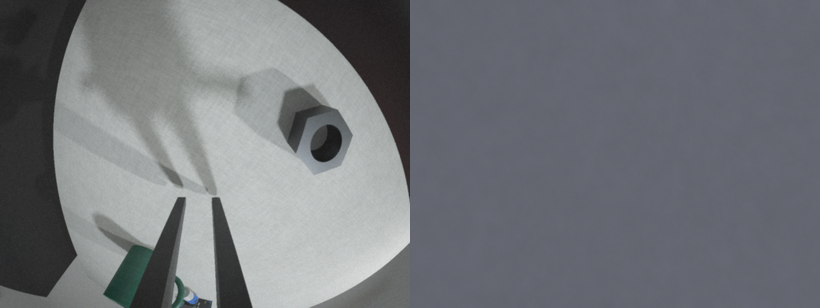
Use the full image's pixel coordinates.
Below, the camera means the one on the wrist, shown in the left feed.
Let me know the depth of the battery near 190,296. Depth: 23.4 cm.
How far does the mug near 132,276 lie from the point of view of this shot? Its depth is about 15.0 cm.
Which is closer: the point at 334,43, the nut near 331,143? The nut near 331,143, it seems.
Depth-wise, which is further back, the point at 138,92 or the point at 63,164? The point at 63,164, by depth.
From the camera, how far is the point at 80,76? Approximately 11.0 cm.
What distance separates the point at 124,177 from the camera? 14.6 cm.
